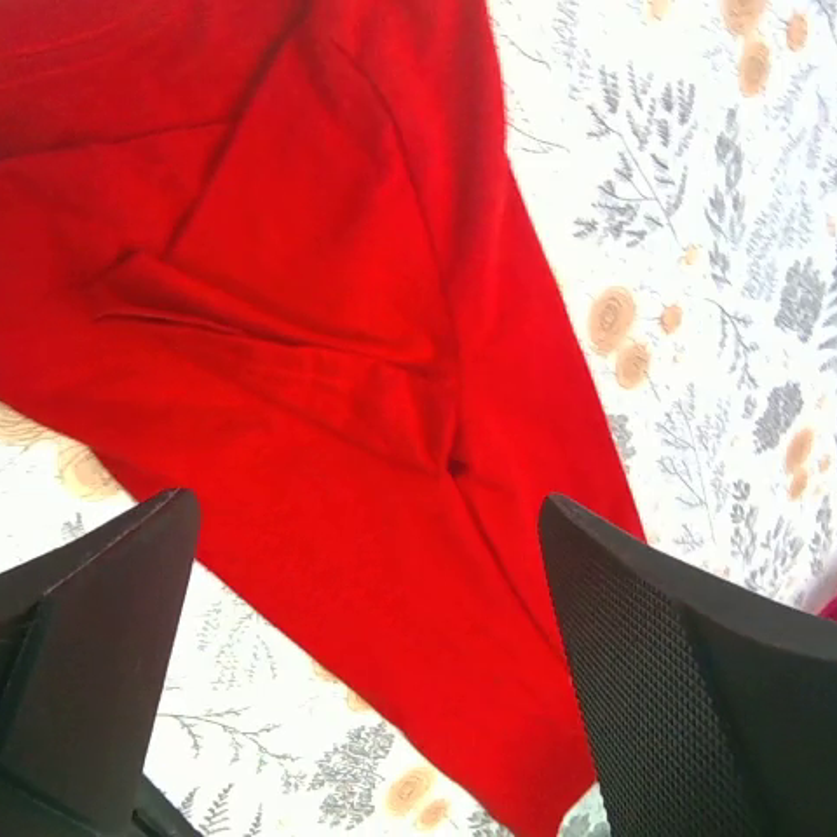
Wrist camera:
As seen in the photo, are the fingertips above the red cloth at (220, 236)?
No.

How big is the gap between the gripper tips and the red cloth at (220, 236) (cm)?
14.9 cm.

